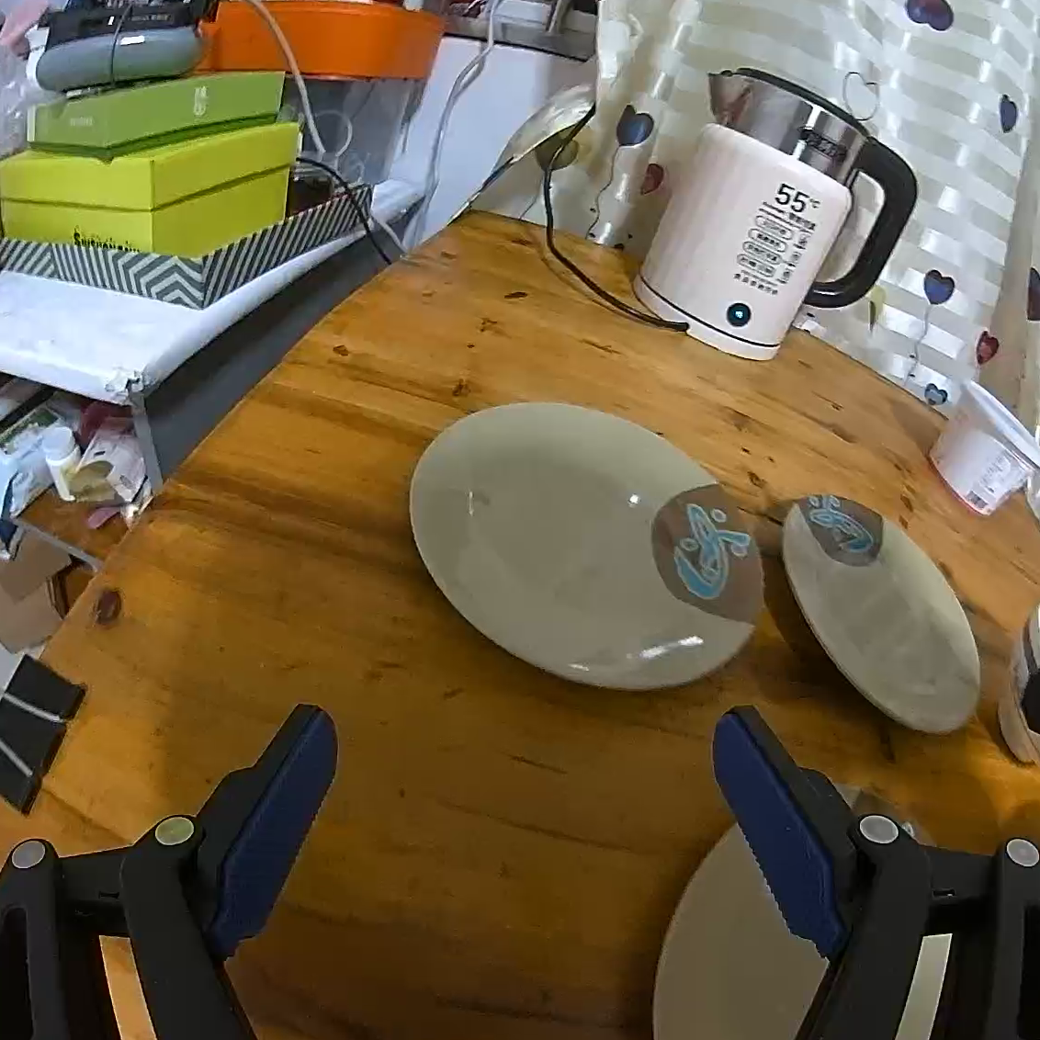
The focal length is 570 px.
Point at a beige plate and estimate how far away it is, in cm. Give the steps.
Location: (587, 546)
Endpoints: (419, 461), (752, 628)
Size in the image = √((752 - 419)² + (628 - 461)²) = 373 px
True size ≈ 14.9 cm
Distance = focal length × true size / size in the image = 570 × 14.9 / 373 = 22.8 cm
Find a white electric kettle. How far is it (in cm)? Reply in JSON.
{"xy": [761, 206], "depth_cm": 33.4}
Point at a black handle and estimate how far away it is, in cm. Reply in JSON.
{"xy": [878, 160], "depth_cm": 31.8}
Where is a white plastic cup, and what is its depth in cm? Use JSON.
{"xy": [985, 454], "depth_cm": 36.9}
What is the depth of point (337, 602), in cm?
19.5
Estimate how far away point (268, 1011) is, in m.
0.11
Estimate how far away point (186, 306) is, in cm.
29.5
